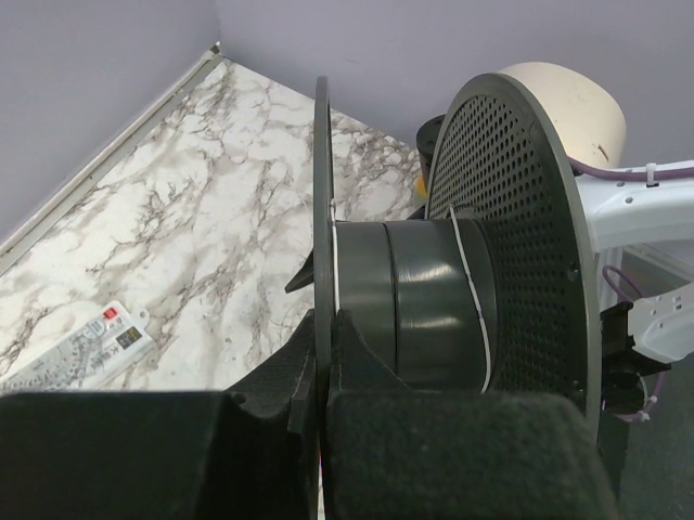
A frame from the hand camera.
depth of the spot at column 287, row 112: 751 millimetres
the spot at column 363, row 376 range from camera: 86 millimetres
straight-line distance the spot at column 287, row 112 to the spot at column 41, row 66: 361 millimetres
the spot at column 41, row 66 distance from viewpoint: 496 millimetres
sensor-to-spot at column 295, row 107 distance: 759 millimetres
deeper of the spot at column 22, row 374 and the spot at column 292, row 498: The spot at column 22, row 374
